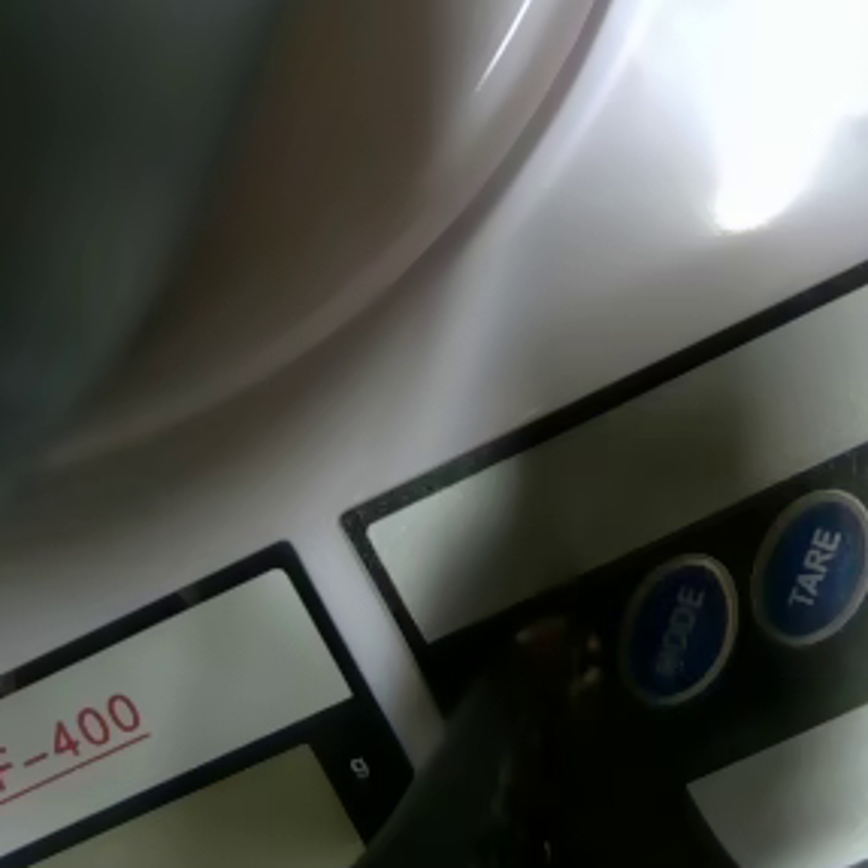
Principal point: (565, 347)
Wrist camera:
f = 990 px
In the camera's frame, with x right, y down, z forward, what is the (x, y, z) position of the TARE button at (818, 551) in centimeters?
[2.4, 1.9, 9.3]

